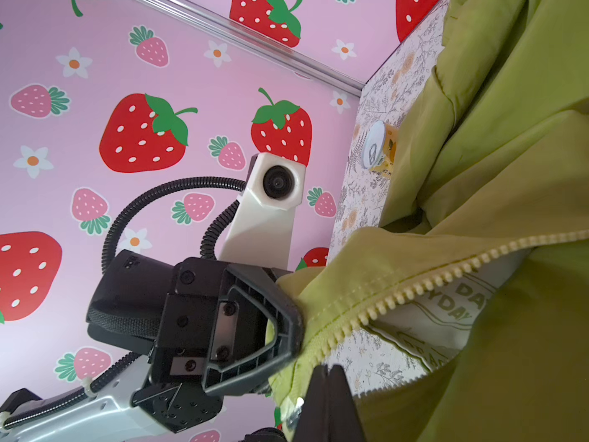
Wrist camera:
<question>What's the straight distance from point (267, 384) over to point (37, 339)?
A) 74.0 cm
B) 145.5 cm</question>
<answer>A</answer>
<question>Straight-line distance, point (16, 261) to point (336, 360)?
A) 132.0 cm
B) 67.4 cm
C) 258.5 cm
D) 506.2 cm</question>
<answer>B</answer>
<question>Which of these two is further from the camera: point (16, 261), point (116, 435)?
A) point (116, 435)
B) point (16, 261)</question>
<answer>B</answer>
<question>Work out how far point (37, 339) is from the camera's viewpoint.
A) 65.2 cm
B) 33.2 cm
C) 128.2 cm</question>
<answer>A</answer>
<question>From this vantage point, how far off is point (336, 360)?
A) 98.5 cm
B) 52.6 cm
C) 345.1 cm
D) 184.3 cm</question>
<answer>B</answer>
